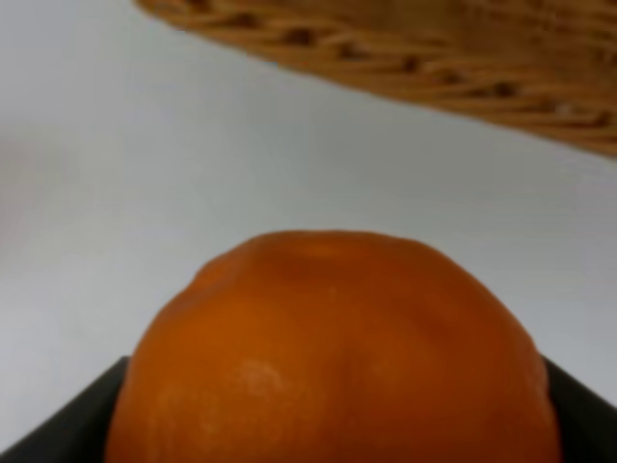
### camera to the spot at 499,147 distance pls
22.2 cm.

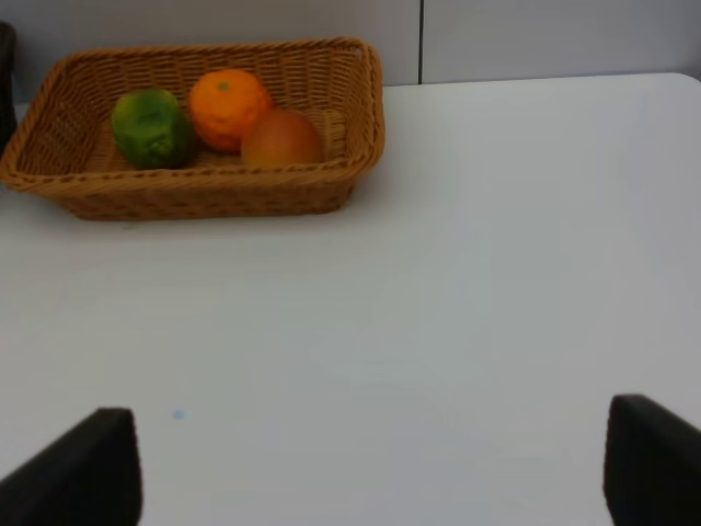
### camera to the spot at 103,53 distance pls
60.9 cm.

